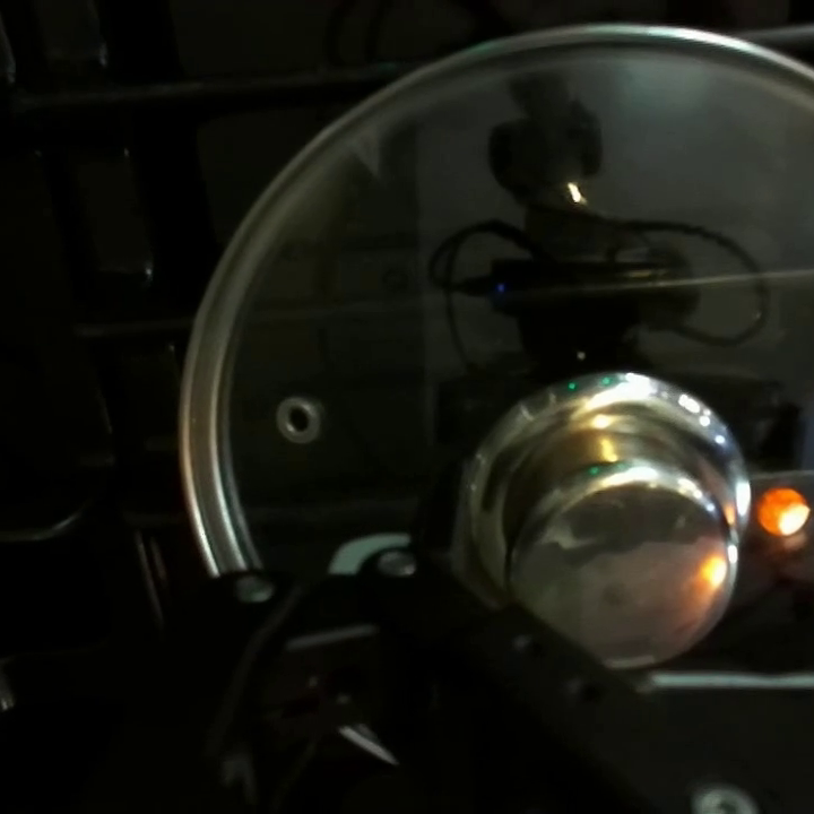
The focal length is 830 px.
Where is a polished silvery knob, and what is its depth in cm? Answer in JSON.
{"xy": [607, 487], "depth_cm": 14.9}
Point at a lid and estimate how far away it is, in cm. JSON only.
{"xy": [617, 201], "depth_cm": 18.2}
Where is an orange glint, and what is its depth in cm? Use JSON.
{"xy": [782, 512], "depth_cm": 21.0}
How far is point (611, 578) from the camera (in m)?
0.155
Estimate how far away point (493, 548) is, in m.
0.164
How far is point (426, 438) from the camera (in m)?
0.198
